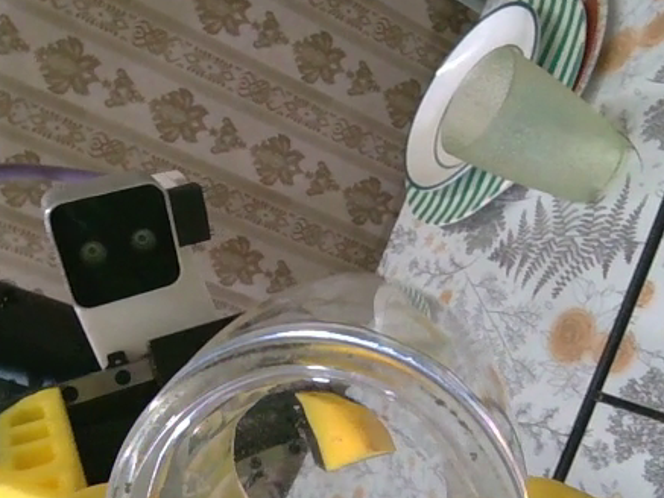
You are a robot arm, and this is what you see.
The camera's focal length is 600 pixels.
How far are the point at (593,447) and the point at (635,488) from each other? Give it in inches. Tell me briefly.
1.5 in
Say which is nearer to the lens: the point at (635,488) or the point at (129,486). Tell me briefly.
The point at (129,486), it seems.
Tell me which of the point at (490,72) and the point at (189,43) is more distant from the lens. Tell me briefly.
The point at (189,43) is further.
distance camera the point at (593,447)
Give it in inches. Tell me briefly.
I'd say 14.2 in.
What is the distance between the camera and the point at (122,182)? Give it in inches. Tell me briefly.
About 8.3 in.
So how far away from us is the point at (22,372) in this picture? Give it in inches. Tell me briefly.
About 10.3 in.
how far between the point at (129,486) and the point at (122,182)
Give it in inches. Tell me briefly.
About 6.1 in.
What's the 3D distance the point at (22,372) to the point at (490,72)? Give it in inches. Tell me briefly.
Best guess: 13.6 in.
